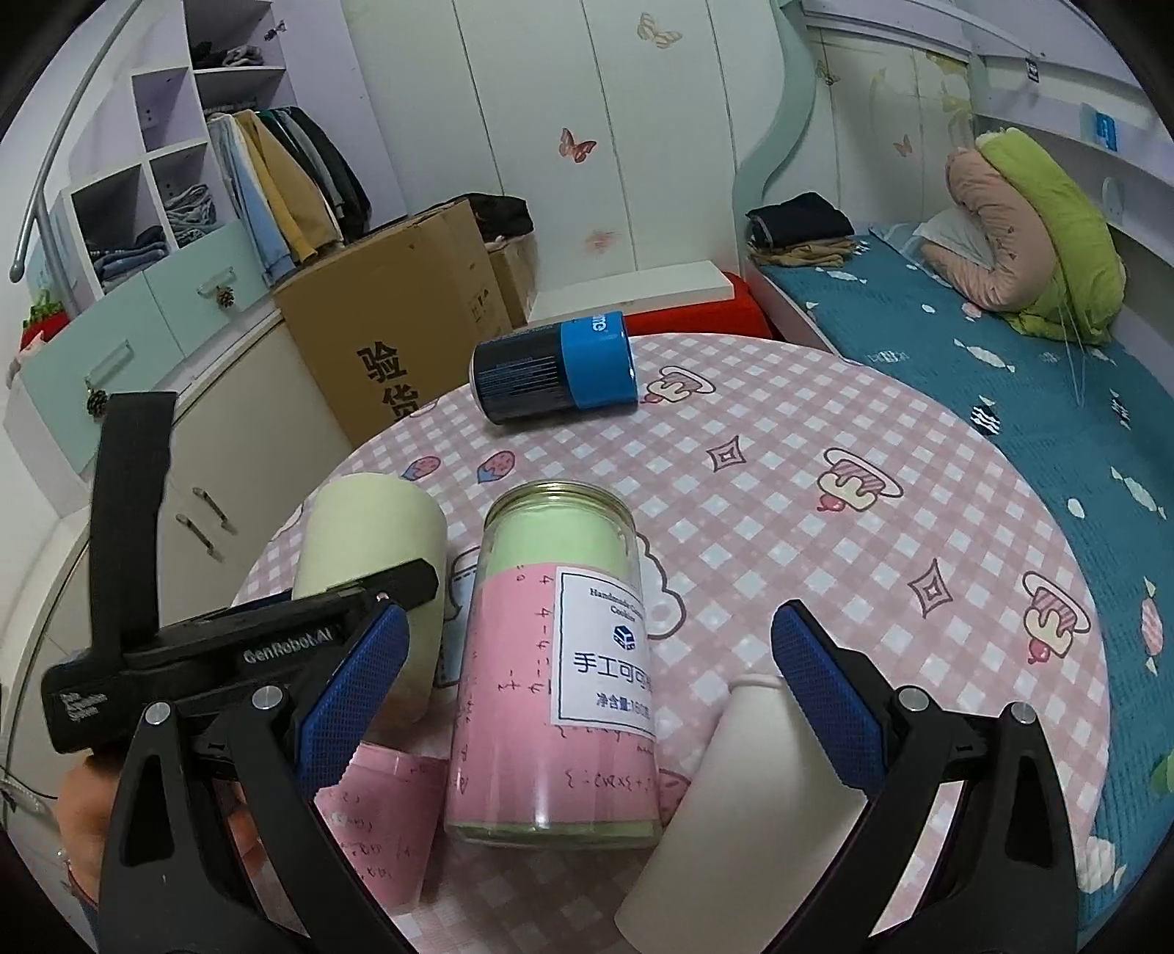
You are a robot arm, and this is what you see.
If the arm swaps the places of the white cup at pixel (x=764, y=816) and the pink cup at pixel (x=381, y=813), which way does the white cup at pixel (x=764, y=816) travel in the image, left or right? Left.
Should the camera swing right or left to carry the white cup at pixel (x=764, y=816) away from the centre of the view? Left.
